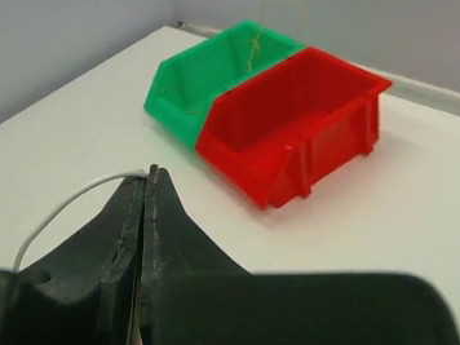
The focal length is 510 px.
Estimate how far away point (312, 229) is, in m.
0.480
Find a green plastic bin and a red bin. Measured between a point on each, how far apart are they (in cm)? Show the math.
Green plastic bin: at (188, 82), depth ≈ 67.0 cm
Red bin: at (300, 118), depth ≈ 61.0 cm
Offset across the image ≈ 14.0 cm
Depth offset = 67.0 − 61.0 = 6.0 cm
Straight-line distance = √(offset across the image² + depth offset²) = √(14.0² + 6.0²) = 15.2 cm
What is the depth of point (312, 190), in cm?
51.9
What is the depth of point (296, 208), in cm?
50.5
